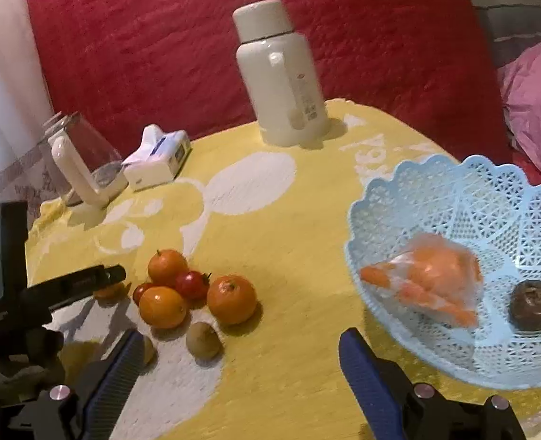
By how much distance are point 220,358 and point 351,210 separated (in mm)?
148

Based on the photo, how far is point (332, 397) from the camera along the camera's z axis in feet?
0.518

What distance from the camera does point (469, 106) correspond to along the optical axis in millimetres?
857

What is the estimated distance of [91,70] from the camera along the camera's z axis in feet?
2.856

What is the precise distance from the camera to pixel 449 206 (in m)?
0.241

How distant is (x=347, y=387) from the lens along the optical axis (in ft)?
0.530

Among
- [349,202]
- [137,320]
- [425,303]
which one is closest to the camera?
[425,303]

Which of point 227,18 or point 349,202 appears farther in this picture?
point 227,18

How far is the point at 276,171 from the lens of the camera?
40.6 cm

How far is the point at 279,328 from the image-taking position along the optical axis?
0.213 m

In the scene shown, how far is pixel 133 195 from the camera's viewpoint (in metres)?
0.497

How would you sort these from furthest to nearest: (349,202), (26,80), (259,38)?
1. (26,80)
2. (259,38)
3. (349,202)

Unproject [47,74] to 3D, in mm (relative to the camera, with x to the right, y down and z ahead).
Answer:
(-908, -665, 859)

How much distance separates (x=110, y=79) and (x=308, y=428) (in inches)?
46.39

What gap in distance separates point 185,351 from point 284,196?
21.5 cm

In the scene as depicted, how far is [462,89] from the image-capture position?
2.756 ft

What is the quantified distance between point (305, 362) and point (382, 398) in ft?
0.400

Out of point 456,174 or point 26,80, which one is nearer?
point 456,174

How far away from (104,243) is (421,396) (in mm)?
437

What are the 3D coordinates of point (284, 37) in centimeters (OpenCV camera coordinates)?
(2.9, -28.4, 38.9)

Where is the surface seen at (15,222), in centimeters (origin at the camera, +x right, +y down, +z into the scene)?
(-20.6, -0.6, 17.1)

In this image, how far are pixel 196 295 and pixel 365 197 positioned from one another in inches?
6.56

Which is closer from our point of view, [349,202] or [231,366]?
[231,366]
